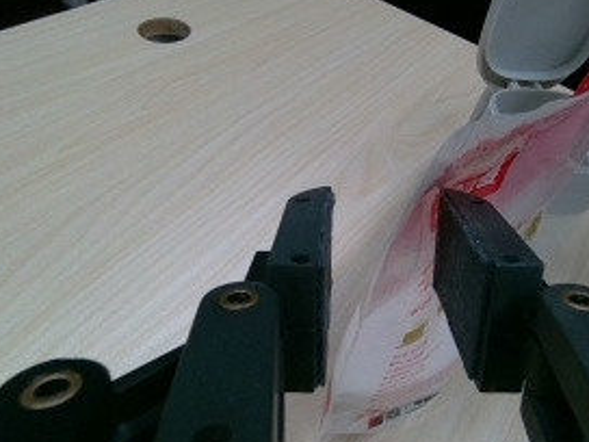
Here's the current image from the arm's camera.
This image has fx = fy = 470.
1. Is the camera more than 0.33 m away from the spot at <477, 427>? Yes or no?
No
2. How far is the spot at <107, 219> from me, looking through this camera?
Roughly 0.323 m
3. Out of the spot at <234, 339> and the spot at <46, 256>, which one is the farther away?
The spot at <46, 256>
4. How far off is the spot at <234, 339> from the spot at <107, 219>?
Roughly 0.280 m
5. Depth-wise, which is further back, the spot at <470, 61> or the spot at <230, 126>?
The spot at <470, 61>
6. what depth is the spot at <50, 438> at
Roughly 0.056 m
